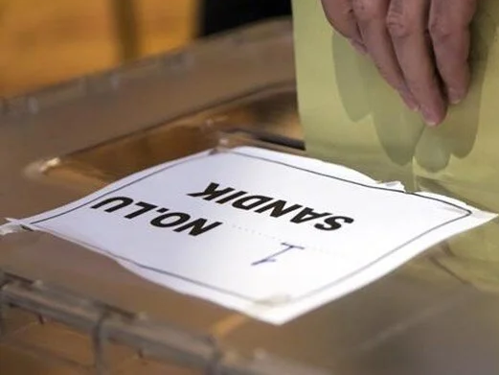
**How long is the white paper sign @ (x=257, y=227) in reality?
A: 75 mm
B: 145 mm
C: 280 mm
D: 542 mm**
C

**Let me know the depth of the white paper sign @ (x=257, y=227).
A: 2285 mm
B: 8772 mm
C: 4477 mm
D: 1166 mm**
D

